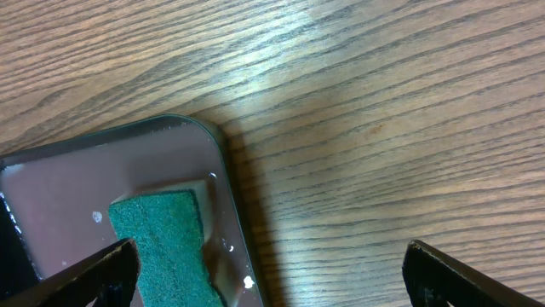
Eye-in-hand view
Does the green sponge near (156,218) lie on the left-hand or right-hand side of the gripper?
left
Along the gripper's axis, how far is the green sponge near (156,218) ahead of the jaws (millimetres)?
56
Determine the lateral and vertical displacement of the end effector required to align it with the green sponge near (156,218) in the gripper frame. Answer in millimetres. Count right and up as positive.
[-66, -29]
